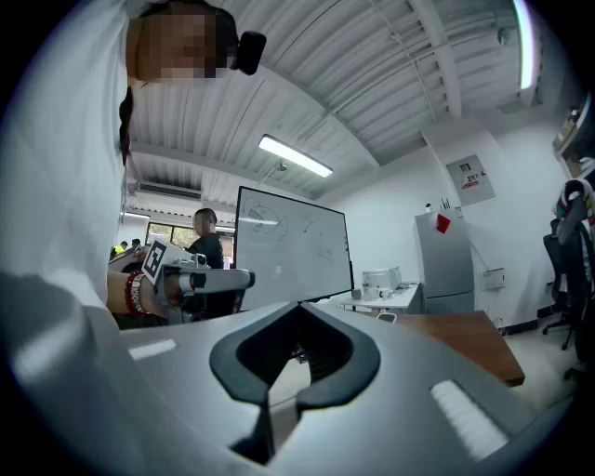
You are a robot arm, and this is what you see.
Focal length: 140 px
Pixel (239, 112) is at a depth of 134.8 centimeters.
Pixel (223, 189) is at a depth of 308.0 centimeters.
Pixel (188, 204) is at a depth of 294.6 centimeters.
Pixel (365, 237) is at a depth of 230.3 centimeters.
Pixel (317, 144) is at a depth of 200.4 centimeters.
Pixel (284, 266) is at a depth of 107.3 centimeters.
